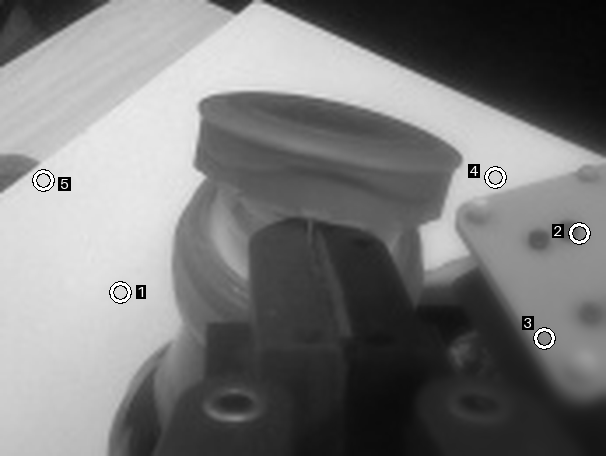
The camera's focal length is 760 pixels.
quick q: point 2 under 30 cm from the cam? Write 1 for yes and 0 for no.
1

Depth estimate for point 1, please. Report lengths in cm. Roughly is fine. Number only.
39

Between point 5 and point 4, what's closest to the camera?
point 5

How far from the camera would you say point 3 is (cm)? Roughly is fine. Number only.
16

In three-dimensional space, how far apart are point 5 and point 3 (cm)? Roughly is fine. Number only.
34

